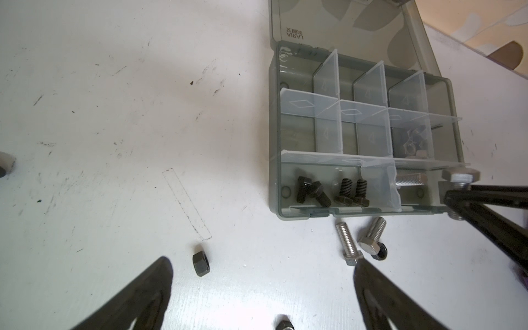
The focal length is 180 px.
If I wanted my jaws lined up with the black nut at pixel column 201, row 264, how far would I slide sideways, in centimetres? left: 6.5 centimetres
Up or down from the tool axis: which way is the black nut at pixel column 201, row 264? down
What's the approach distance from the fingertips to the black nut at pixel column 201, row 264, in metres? about 0.065 metres
